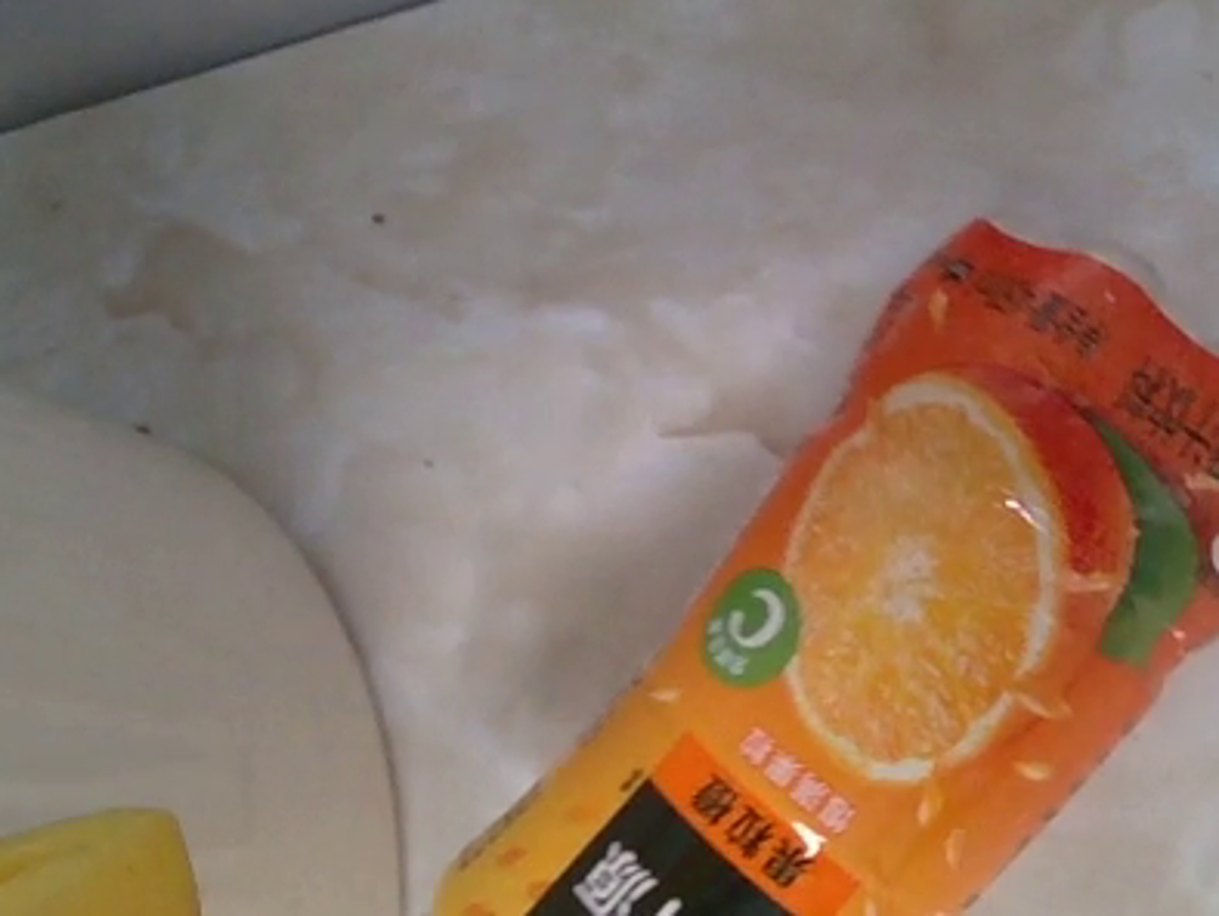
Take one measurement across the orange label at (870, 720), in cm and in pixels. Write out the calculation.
True size ≈ 5.2 cm
Opposite edges: (702, 591), (1026, 840)
Size in pixels = √((1026 − 702)² + (840 − 591)²) = 409 px
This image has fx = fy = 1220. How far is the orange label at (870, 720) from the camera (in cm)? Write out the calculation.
Distance = focal length × true size ÷ size in pixels = 1220 × 5.2 ÷ 409 = 15.5 cm
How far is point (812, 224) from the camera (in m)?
0.233
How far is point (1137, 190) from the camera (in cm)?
21.2
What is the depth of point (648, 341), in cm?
23.9
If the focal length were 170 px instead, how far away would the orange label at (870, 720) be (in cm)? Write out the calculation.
Distance = focal length × true size ÷ size in pixels = 170 × 5.2 ÷ 409 = 2.2 cm
